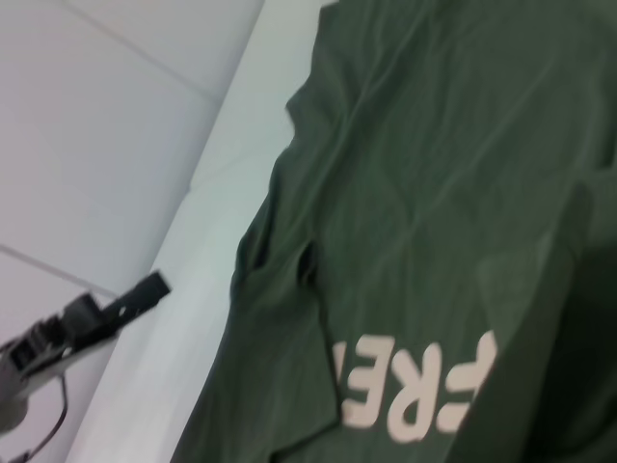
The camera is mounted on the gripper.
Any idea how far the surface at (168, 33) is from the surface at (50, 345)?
approximately 73.8 cm
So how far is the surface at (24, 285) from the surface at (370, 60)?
approximately 59.8 cm
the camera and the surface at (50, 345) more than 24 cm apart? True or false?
true
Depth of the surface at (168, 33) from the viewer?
approximately 102.5 cm
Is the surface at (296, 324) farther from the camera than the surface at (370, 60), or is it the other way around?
the surface at (370, 60)
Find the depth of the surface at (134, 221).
approximately 94.5 cm
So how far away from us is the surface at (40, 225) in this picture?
approximately 86.9 cm
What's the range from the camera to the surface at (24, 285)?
approximately 84.6 cm
